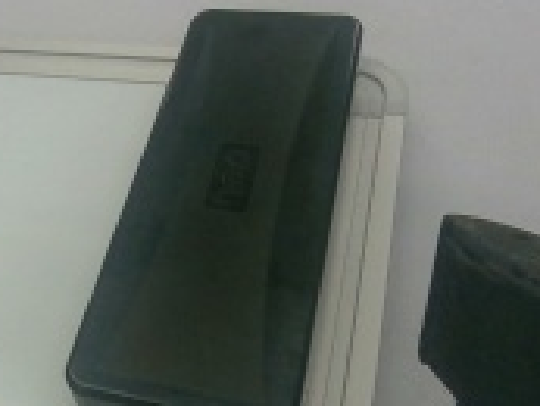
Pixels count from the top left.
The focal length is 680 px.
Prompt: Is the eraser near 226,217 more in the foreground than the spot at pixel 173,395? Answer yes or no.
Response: no

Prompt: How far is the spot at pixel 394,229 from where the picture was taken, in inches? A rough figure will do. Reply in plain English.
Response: In this image, the depth of the spot at pixel 394,229 is roughly 8 in.

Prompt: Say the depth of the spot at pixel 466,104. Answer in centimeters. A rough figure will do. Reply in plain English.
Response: The spot at pixel 466,104 is at a depth of 24 cm.

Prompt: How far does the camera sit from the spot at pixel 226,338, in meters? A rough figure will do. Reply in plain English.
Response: The distance from the camera to the spot at pixel 226,338 is 0.15 m.

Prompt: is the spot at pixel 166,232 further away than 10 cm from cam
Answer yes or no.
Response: yes

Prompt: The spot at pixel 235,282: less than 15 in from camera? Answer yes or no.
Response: yes

